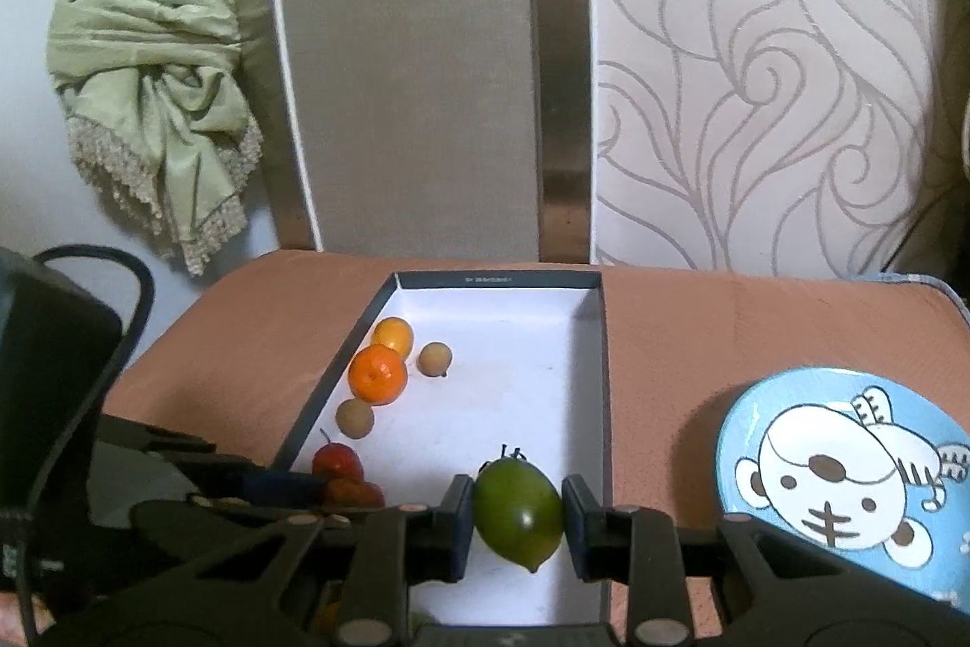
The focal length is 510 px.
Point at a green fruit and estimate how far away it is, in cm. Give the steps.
Position in the image: (515, 502)
Opposite edges: (479, 475), (556, 549)
Size in pixels = √((556 − 479)² + (549 − 475)²) = 107 px
Physical size ≈ 3.0 cm
Distance = focal length × physical size ÷ size in pixels = 510 × 3.0 ÷ 107 = 14.3 cm
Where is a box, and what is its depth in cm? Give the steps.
Position in the image: (527, 381)
Opposite edges: (313, 390), (607, 386)
Size in pixels = √((607 − 313)² + (390 − 386)²) = 294 px
Physical size ≈ 19.2 cm
Distance = focal length × physical size ÷ size in pixels = 510 × 19.2 ÷ 294 = 33.3 cm
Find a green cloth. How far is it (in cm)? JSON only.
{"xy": [143, 35], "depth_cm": 32.4}
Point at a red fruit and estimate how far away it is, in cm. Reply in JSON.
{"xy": [341, 492], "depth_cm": 23.5}
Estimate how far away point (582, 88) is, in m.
0.432
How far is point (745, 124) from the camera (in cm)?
47.6
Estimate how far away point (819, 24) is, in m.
0.383
